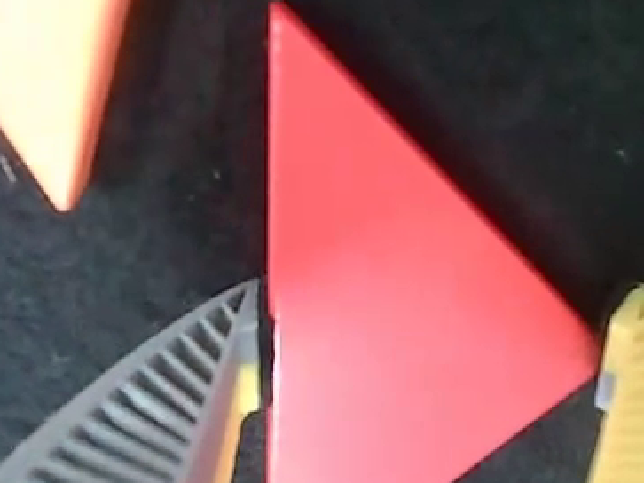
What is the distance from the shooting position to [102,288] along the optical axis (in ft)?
0.41

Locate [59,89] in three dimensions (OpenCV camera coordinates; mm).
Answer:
(-32, -18, 97)

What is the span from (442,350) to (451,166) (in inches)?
1.05

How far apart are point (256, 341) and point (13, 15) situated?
2.05 inches

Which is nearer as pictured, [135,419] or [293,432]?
[135,419]

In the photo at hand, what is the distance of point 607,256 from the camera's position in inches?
4.63

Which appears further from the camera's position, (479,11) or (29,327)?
(29,327)

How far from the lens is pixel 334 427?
12.3 centimetres

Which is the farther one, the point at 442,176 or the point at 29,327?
the point at 29,327

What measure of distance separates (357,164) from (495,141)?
2.0 cm

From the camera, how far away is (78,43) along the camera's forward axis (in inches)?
3.69

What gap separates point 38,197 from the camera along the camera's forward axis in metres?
0.12

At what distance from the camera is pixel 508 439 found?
4.84 inches

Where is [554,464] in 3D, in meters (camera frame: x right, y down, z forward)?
(0.038, 0.036, 0.135)

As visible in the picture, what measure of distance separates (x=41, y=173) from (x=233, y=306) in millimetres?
32

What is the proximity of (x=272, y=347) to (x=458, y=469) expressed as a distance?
34mm

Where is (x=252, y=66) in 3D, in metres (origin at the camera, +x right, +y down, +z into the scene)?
(-0.009, -0.023, 0.106)

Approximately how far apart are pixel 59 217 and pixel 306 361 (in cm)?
4.2

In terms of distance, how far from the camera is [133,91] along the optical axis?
10.8 cm

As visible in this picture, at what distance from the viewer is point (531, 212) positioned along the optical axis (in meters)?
0.12

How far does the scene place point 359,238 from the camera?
0.364ft
